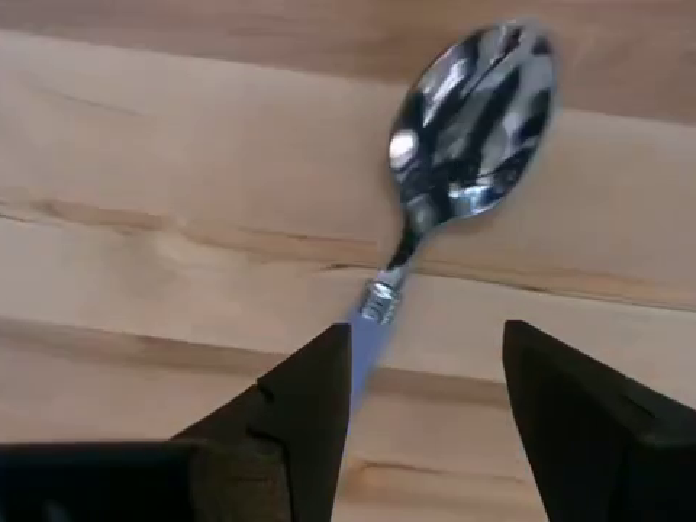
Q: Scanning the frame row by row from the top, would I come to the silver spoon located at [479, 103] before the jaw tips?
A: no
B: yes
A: B
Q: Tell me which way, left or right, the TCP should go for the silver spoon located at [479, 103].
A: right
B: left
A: A
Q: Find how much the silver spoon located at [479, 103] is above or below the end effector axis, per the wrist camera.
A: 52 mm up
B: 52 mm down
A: A
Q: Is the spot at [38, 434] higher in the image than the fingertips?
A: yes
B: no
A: B
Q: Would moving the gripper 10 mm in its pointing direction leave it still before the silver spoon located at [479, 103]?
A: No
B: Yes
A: B
